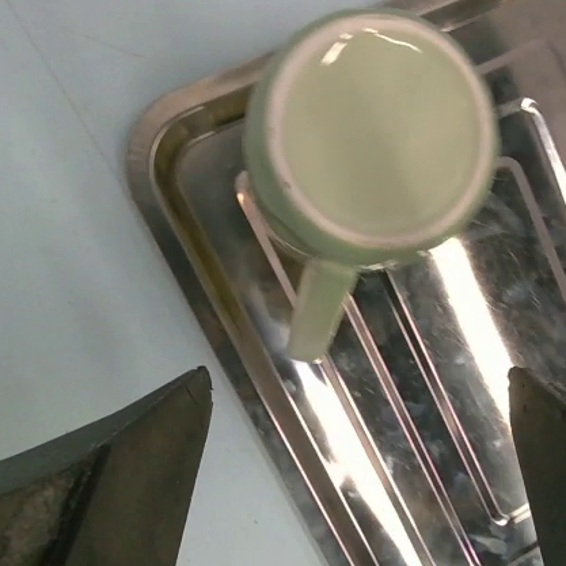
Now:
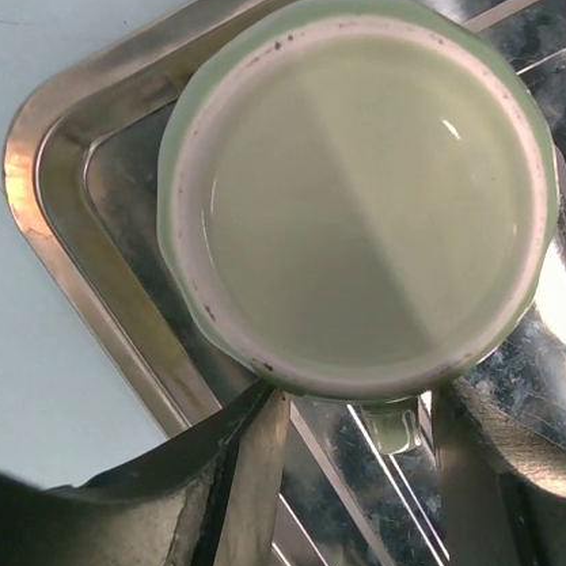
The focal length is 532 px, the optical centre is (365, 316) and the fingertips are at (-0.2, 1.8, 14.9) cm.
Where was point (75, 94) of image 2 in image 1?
[187, 103]
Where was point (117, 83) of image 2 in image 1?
[218, 98]
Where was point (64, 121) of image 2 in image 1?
[177, 121]
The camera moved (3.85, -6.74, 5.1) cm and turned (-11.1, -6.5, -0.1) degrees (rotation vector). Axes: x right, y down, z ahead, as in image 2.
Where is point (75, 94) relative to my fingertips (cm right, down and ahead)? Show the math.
Same point in image 1: (187, 103)
Lens distortion: small
Without the rotation = (187, 103) rotated by (11.1, 6.5, 0.1) degrees = (238, -19)
Disparity in x = 238 − 75 = 163 px
Pixels from centre = 238 − 365 = -127 px
Depth = (focal length × move right − pixels from centre × move ahead) / disparity = (532 × 3.85 − (-127) × 5.1) / 163 = (2048.2 − (-647.7)) / 163 = 2695.9 / 163 = 16.5 cm
Right of the camera ≈ -9.1 cm
Down from the camera ≈ -7.0 cm
Offset = (right, down, depth) − fingertips = (-9.1, -7.0, 16.5) − (-0.2, 1.8, 14.9) = (-8.9, -8.8, 1.6) cm
Between the fingers? no
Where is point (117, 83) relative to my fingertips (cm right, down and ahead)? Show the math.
Same point in image 1: (218, 98)
Lens distortion: small
Without the rotation = (218, 98) rotated by (11.1, 6.5, 0.1) degrees = (270, -27)
Disparity in x = 270 − 117 = 153 px
Pixels from centre = 270 − 365 = -95 px
Depth = (focal length × move right − pixels from centre × move ahead) / disparity = (532 × 3.85 − (-95) × 5.1) / 153 = (2048.2 − (-484.5)) / 153 = 2532.7 / 153 = 16.6 cm
Right of the camera = (x − centre x) × depth / focal length = (117 − 365) × 16.6 / 532 = -7.7 cm
Down from the camera = (y − centre y) × depth / focal length = (83 − 316) × 16.6 / 532 = -7.3 cm
Offset = (right, down, depth) − fingertips = (-7.7, -7.3, 16.6) − (-0.2, 1.8, 14.9) = (-7.5, -9.1, 1.7) cm
Between the fingers? no
